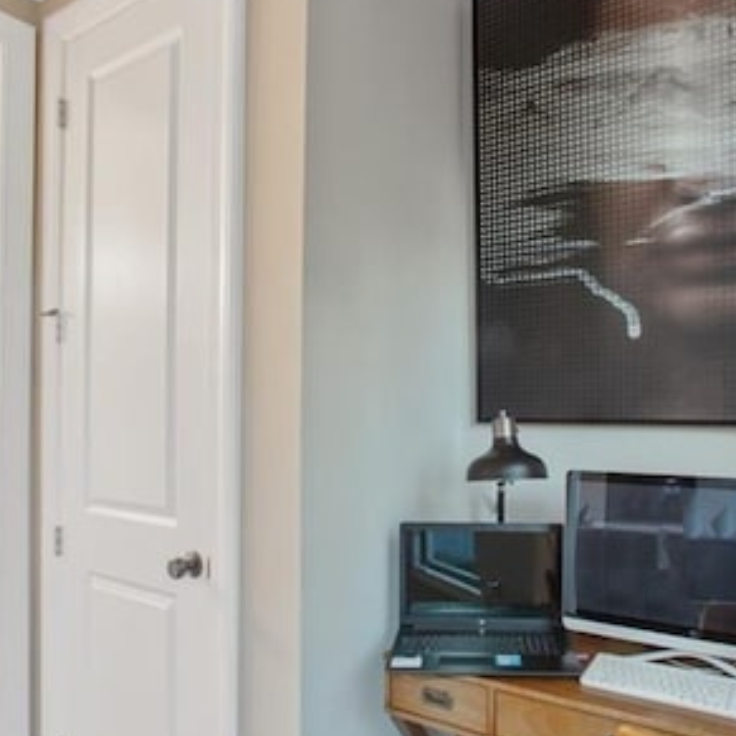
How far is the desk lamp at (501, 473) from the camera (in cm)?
153.8
